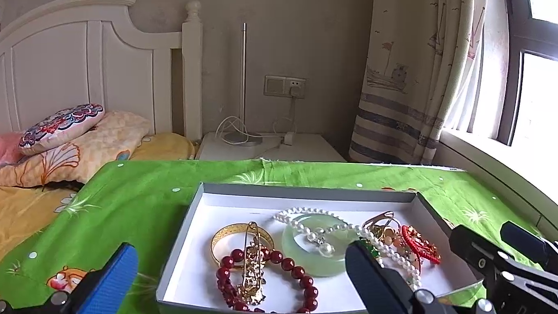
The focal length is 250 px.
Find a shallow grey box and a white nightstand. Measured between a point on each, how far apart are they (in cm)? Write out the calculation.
Shallow grey box: pixel (178, 313), depth ≈ 14.6 cm
White nightstand: pixel (309, 148), depth ≈ 93.0 cm
Gap in the image plane ≈ 35.7 cm
Depth gap = 93.0 − 14.6 = 78.4 cm
Straight-line distance = √(gap in the image plane² + depth gap²) = √(35.7² + 78.4²) = 86.1 cm
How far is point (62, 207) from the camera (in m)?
0.549
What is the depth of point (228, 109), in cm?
104.3
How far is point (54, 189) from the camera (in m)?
0.628
